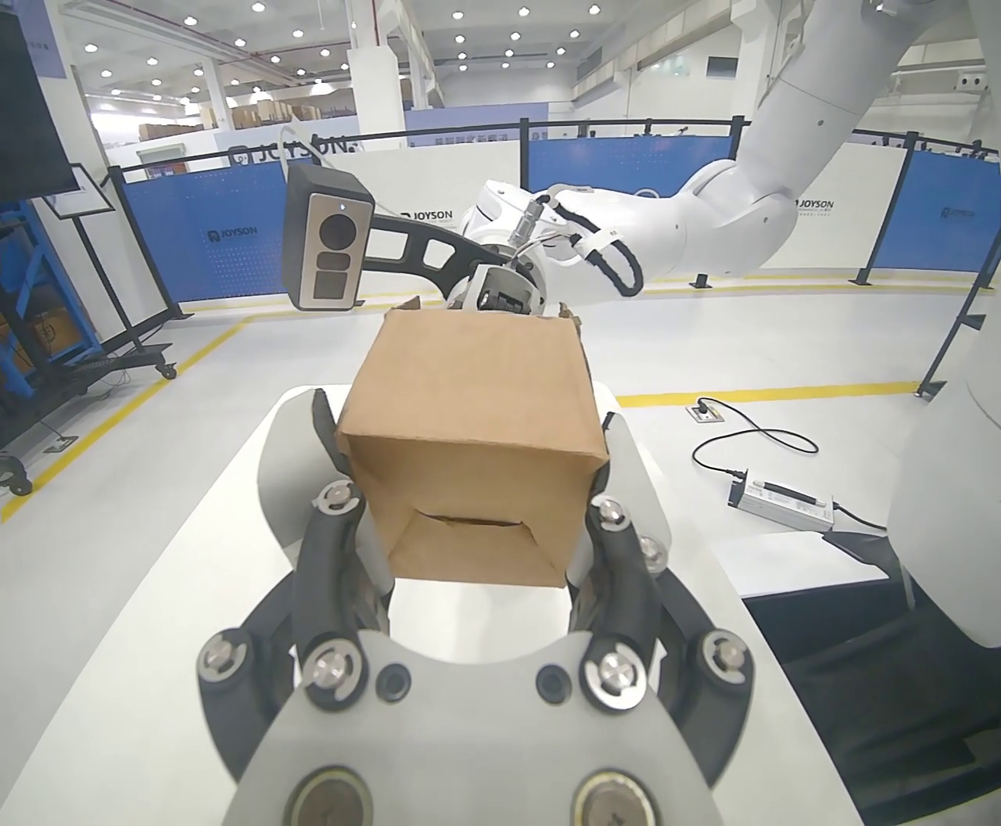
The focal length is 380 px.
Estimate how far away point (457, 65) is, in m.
4.89
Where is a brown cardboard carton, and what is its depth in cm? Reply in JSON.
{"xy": [471, 437], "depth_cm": 10.1}
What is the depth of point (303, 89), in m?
3.88
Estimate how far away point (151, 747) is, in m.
0.24
